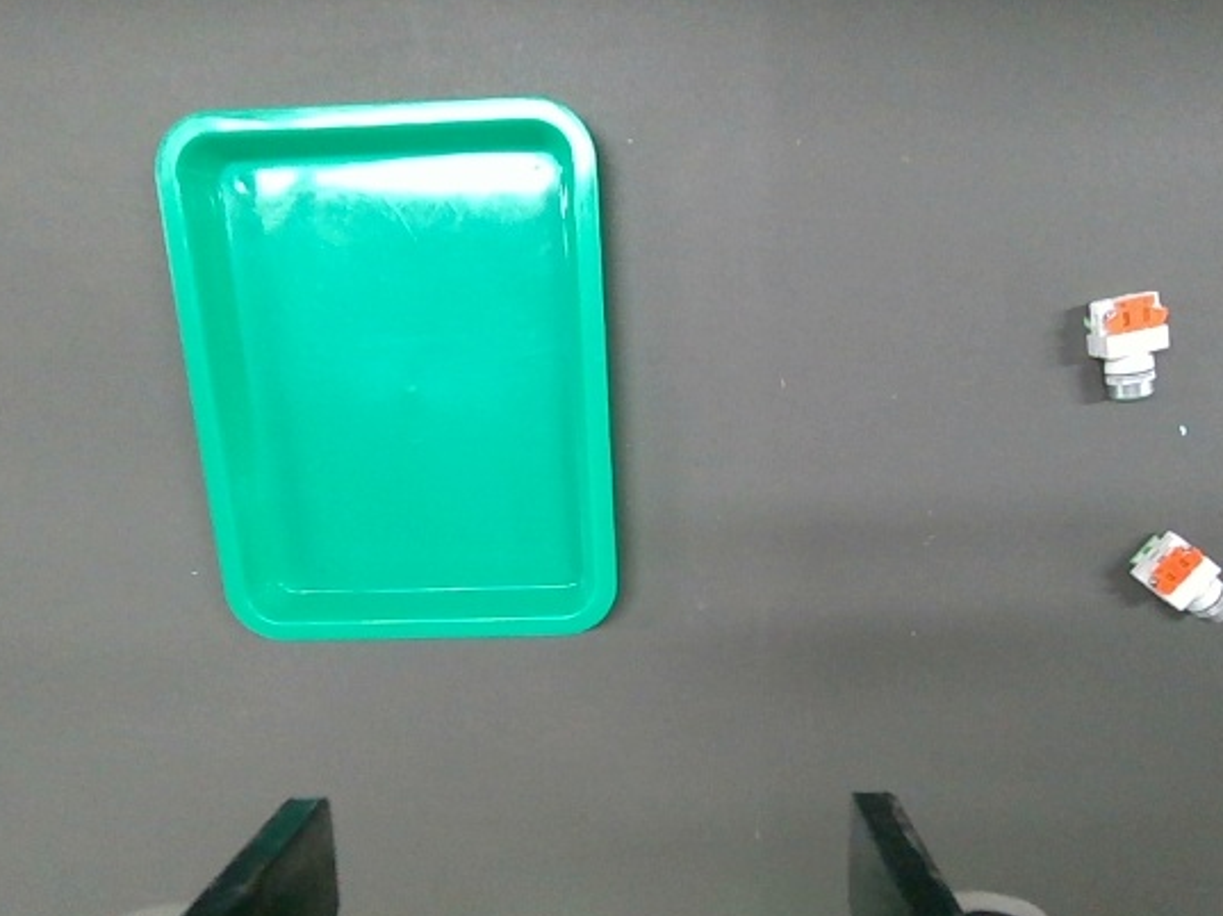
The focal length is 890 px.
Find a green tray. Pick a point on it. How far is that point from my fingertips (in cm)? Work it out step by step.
Where the fingertips would meet: at (595, 854), depth ≈ 16.4 cm
Green tray: at (388, 276), depth ≈ 55.9 cm
Ahead = object depth - fingertip depth = 55.9 - 16.4 = 39.5 cm
Right of the fingertips ≈ -15.7 cm
Down from the fingertips ≈ -21.7 cm
Distance = √(ahead² + right² + down²) = √(39.5² + (-15.7)² + (-21.7)²) = 47.7 cm
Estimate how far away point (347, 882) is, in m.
0.679
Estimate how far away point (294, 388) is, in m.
0.580
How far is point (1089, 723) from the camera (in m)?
0.626
